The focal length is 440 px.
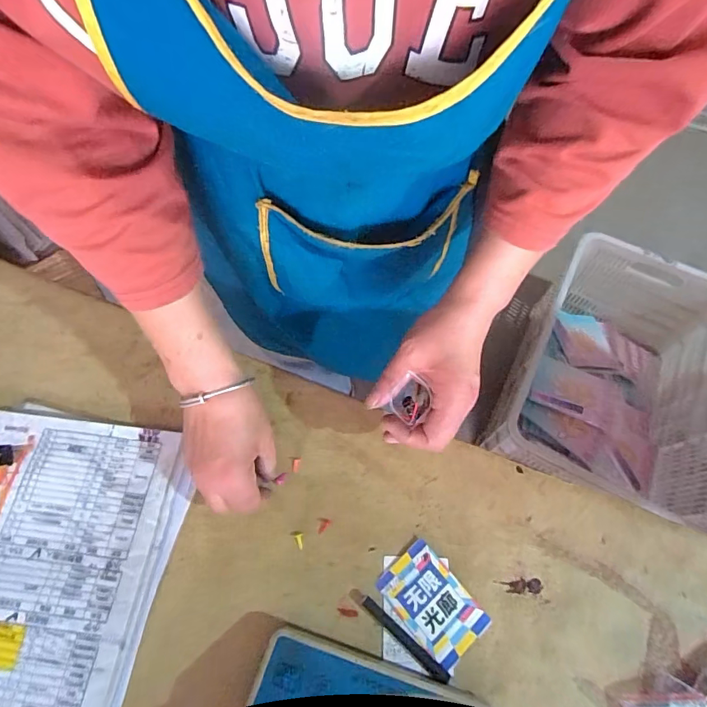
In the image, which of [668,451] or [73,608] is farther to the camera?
[668,451]

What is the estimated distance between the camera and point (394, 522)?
0.42 metres

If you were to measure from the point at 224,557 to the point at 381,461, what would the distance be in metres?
0.17

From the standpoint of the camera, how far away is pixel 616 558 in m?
0.41

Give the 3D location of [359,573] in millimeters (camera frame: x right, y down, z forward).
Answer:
(6, 202, 398)

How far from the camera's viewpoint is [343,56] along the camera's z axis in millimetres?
180

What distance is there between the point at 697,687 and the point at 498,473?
22.0 cm

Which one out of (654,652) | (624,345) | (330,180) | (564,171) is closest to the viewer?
(564,171)

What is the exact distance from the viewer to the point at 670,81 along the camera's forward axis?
0.801 feet

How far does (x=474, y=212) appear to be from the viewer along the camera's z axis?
1.559ft

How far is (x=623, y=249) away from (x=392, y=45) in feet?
3.74

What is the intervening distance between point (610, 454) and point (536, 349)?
37.0 centimetres

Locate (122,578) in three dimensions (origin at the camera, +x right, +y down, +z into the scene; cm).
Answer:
(-20.7, 20.2, 39.0)

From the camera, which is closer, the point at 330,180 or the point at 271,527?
the point at 330,180

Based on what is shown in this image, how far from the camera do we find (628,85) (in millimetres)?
257

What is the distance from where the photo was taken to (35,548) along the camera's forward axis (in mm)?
401

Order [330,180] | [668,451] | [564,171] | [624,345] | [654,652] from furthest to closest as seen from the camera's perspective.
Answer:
[624,345], [668,451], [654,652], [330,180], [564,171]

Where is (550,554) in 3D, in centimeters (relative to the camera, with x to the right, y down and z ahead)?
(18.4, 18.8, 40.6)

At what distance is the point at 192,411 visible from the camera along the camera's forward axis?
366 mm

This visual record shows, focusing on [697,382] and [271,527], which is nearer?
[271,527]

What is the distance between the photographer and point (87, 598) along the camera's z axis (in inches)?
15.09

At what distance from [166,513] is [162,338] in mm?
183
